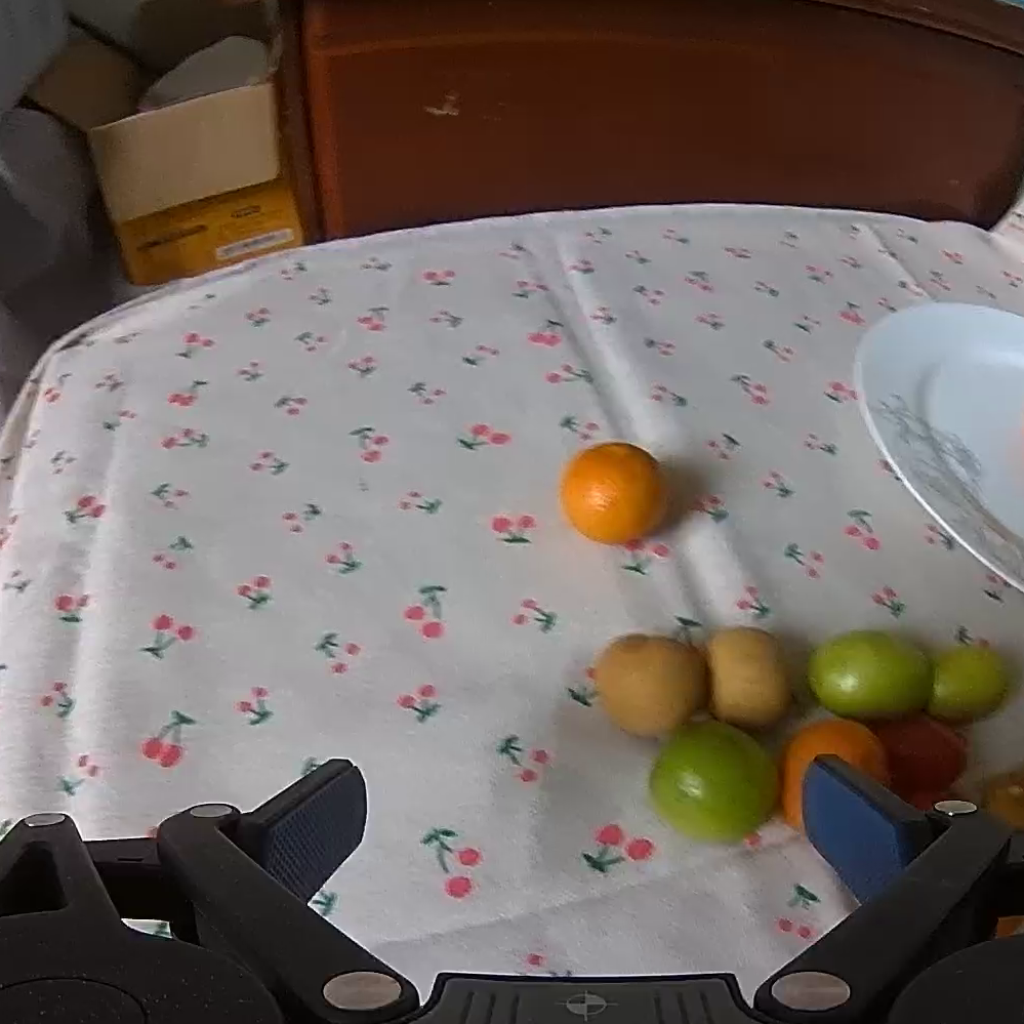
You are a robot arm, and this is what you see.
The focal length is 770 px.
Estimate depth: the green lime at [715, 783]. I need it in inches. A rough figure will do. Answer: 7 in
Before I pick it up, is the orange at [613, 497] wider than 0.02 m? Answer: Yes
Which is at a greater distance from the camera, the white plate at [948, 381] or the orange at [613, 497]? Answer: The white plate
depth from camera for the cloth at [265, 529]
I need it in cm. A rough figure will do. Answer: 24 cm
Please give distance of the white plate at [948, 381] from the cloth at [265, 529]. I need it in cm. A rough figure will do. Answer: 29 cm
